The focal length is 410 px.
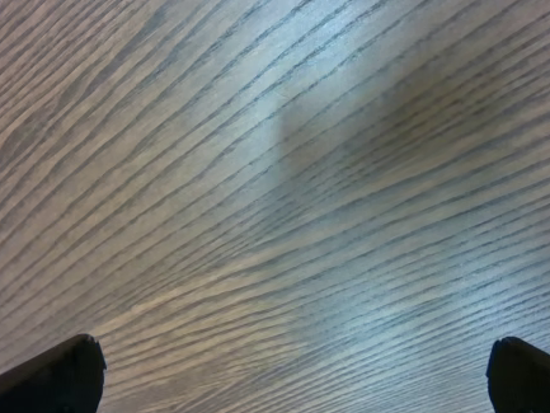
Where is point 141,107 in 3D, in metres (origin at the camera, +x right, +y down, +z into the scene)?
(-0.066, -0.049, 0.208)

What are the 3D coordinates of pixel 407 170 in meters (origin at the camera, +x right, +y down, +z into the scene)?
(0.062, -0.017, 0.190)

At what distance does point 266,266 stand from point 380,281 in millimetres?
61

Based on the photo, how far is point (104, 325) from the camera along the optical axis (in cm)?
26.7

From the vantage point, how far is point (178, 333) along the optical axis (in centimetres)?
25.6

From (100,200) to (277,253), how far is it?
10.3 centimetres

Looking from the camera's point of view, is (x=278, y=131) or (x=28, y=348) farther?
(x=28, y=348)

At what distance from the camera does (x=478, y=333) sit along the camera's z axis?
21.1cm

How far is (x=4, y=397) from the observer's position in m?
0.066

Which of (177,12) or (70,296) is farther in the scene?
(70,296)

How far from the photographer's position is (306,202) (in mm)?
206

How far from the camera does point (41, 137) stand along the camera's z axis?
22.7 cm

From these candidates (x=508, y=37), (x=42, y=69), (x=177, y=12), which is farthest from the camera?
(x=42, y=69)

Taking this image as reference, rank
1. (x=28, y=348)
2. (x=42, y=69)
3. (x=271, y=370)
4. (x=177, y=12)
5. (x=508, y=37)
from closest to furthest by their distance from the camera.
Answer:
(x=508, y=37) → (x=177, y=12) → (x=42, y=69) → (x=271, y=370) → (x=28, y=348)

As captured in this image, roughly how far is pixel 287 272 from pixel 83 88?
0.463 feet

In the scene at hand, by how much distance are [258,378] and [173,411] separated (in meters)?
0.072

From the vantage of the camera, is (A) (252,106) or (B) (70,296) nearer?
(A) (252,106)

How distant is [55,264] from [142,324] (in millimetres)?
64

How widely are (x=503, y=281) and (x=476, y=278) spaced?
1.3 centimetres

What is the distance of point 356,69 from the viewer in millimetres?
179

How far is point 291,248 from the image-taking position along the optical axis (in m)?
0.218

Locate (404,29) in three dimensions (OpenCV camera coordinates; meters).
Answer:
(0.054, -0.074, 0.169)

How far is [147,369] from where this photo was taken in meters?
0.272
